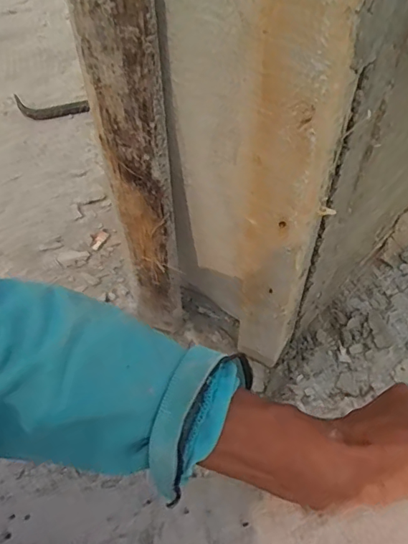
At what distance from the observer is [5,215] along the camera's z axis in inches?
33.61

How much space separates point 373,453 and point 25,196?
75.6cm

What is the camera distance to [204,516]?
36.7cm

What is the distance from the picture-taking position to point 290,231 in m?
0.408

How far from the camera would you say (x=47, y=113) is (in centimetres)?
98.7

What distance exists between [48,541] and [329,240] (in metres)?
0.358

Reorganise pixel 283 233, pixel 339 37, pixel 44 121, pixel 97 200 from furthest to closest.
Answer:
pixel 44 121
pixel 97 200
pixel 283 233
pixel 339 37

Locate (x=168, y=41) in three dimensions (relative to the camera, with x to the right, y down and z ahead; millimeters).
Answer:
(-27, -174, 365)

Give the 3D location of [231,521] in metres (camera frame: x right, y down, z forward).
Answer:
(0.020, 0.177, 0.357)

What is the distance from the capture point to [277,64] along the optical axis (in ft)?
0.943

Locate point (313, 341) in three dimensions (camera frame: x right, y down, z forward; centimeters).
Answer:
(15.0, 9.3, 67.3)

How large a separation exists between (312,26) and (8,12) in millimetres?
1235

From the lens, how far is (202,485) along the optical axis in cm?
38.3

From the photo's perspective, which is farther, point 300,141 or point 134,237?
point 134,237

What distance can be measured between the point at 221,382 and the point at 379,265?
52.7 centimetres

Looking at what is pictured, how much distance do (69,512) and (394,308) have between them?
1.647 ft

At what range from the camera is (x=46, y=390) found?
272mm

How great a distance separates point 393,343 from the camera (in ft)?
2.223

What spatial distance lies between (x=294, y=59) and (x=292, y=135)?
57 millimetres

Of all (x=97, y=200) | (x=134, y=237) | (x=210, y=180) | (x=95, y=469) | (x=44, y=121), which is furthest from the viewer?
(x=44, y=121)

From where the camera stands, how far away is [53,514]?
1.357ft

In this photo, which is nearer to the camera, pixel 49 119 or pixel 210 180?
pixel 210 180
